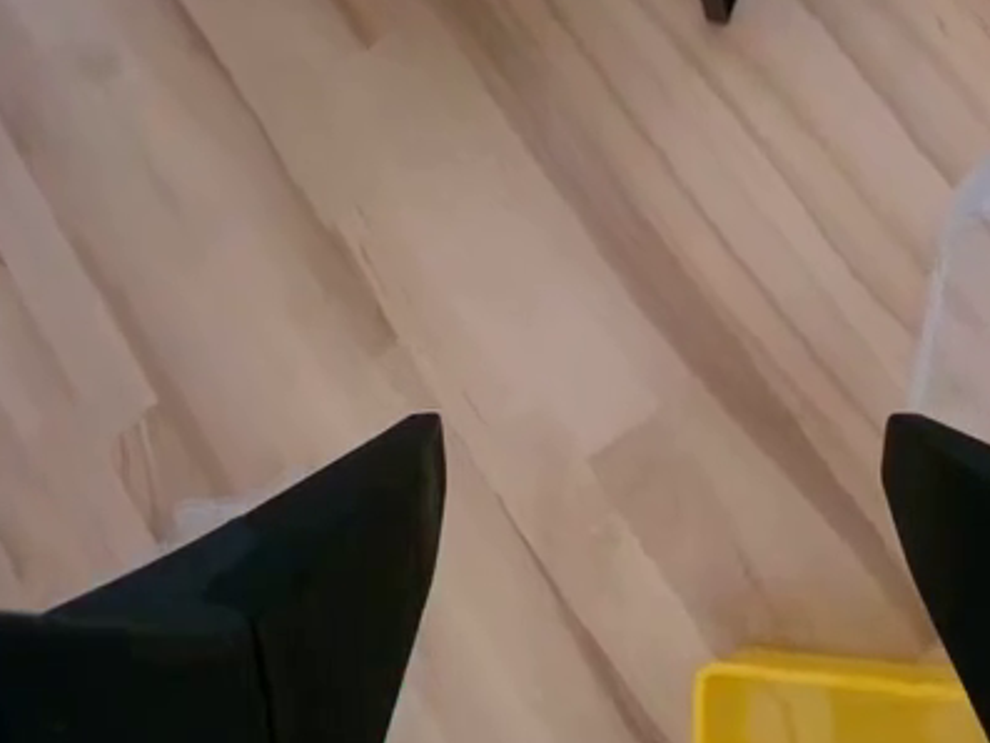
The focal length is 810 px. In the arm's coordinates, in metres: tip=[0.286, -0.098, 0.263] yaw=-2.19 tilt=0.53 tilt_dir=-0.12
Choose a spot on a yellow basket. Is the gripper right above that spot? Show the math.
Yellow basket: at (764, 711)
Going straight down, the gripper lands at: (781, 402)
Gap right in the picture ≈ -0.009 m
Gap up in the picture ≈ -0.137 m
Picture right, in the arm's axes = (cos(yaw), sin(yaw)) = (cos(-2.19), sin(-2.19)) = (-0.580, -0.814)
Picture up, in the arm's axes = (-sin(yaw), cos(yaw)) = (0.814, -0.580)
Move = gap right × picture right + gap up × picture up = -0.009 × (-0.580, -0.814) + (-0.137) × (0.814, -0.580) = (-0.106, 0.087) m
New position = tip + move = (0.286, -0.098) + (-0.106, 0.087) = (0.180, -0.011) m
Length of the move = √((-0.106)² + 0.087²) = 0.137 m
Lined up (within 0.02 m)? 0.137 ≥ 0.02, so no
